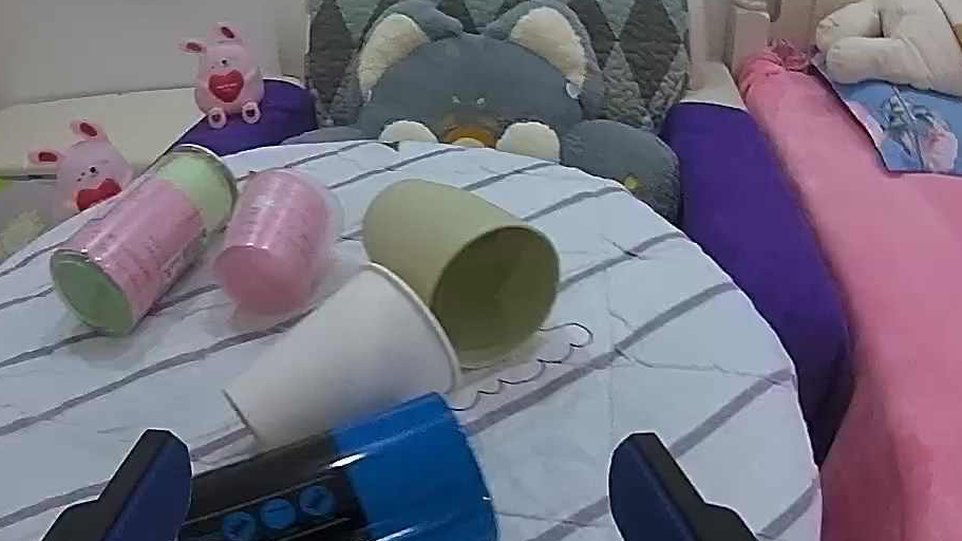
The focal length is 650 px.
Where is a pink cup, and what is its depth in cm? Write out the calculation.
Position in the image: (278, 247)
Opposite edges: (253, 312), (303, 176)
Span in the image = √((303 - 253)² + (312 - 176)²) = 145 px
True span ≈ 8.5 cm
Distance = focal length · true span / span in the image = 650 · 8.5 / 145 = 38.1 cm
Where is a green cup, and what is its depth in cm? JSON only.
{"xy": [441, 232], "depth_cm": 30.5}
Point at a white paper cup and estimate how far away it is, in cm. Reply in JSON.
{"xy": [371, 348], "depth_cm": 26.3}
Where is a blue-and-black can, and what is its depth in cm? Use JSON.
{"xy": [371, 505], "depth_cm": 20.1}
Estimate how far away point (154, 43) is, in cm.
143.4
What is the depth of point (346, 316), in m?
0.272
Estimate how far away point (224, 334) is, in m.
0.364
